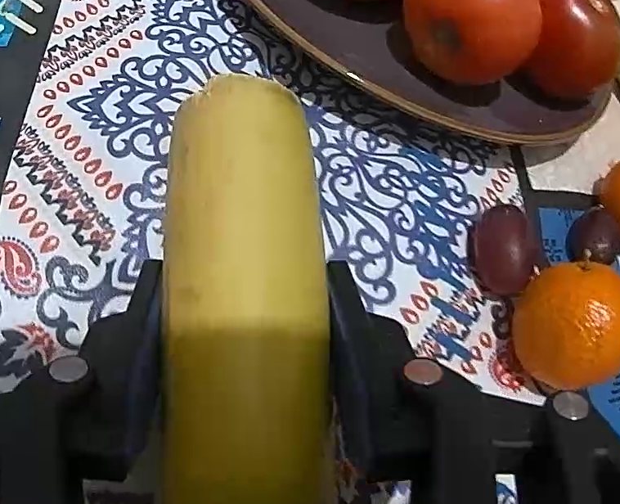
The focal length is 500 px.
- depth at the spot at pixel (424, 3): 0.144 meters.
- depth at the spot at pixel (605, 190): 0.170 meters.
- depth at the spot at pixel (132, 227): 0.124 meters.
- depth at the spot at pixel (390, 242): 0.141 meters.
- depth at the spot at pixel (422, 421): 0.078 meters.
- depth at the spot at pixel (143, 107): 0.140 meters.
